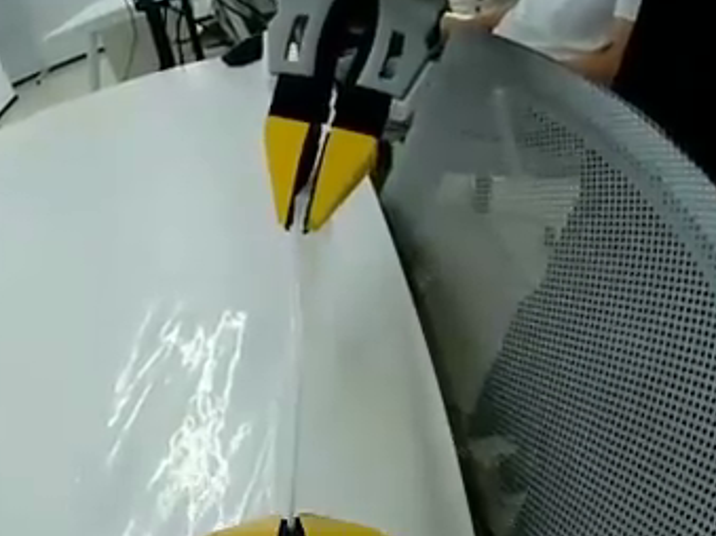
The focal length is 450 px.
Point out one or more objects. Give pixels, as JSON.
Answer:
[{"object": "clear plastic zip bag", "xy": [208, 404]}, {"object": "white mesh office chair", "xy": [651, 393]}]

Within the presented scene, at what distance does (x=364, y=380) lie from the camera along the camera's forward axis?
0.877 ft

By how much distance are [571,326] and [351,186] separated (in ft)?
0.456

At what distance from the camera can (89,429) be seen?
0.797 feet

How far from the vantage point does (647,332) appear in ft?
0.589

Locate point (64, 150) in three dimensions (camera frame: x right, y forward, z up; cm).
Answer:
(-42.1, 54.0, 18.5)

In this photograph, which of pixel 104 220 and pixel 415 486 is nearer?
pixel 415 486

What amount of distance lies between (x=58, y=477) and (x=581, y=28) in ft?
3.671

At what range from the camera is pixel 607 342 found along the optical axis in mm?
200

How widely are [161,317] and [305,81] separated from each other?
0.210m

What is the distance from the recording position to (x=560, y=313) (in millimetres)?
234

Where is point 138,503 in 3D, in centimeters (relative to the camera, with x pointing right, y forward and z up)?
(-12.4, 21.0, -13.6)

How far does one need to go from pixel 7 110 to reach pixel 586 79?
467.8cm

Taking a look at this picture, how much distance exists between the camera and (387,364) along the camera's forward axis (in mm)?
275

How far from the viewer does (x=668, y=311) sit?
6.73 inches

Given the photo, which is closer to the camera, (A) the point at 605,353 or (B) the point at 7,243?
(A) the point at 605,353

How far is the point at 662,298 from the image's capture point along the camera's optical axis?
0.176m

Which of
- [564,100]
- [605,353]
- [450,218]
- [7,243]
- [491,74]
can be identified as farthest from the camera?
[7,243]
